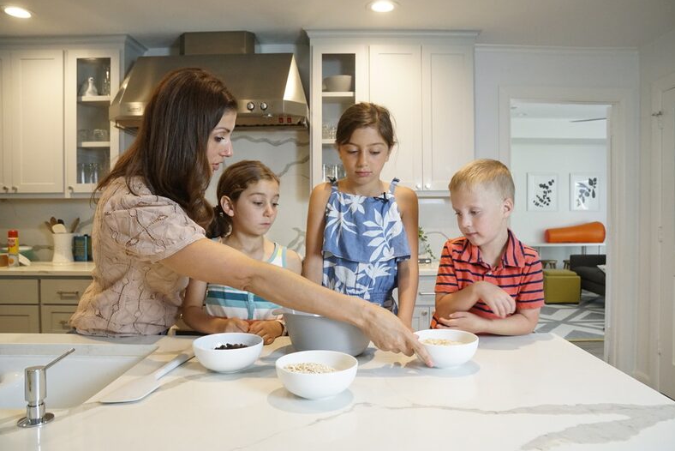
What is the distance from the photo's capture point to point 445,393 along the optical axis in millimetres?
874

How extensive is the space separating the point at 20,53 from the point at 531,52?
3.45 metres

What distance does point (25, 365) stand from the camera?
1.21m

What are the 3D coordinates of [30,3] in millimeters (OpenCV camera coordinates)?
(-1692, -1220, 2723)

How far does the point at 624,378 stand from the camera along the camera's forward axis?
97 cm

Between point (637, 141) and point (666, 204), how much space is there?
535 millimetres

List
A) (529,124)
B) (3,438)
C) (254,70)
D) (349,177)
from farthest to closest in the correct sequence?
(529,124), (254,70), (349,177), (3,438)

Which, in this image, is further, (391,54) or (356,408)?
(391,54)

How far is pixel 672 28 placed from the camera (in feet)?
10.1

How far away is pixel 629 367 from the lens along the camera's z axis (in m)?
3.53

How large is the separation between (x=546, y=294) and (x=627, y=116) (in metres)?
3.56

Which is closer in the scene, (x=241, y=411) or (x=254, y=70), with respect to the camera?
(x=241, y=411)

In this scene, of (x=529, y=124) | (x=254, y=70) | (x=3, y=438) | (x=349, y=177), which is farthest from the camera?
(x=529, y=124)

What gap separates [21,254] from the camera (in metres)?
3.35

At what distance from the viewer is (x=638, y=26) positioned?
3.02 meters

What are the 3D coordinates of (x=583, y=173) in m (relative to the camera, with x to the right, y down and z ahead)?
(4.11, -0.87, 8.19)

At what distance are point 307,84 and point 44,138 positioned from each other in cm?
177

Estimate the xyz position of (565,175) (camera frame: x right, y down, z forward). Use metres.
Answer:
(3.79, -0.83, 8.16)

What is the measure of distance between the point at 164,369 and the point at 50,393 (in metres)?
0.40

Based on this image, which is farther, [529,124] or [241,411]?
[529,124]

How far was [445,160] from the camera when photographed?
10.3 ft

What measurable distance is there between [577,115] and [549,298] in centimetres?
267

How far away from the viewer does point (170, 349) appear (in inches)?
46.9
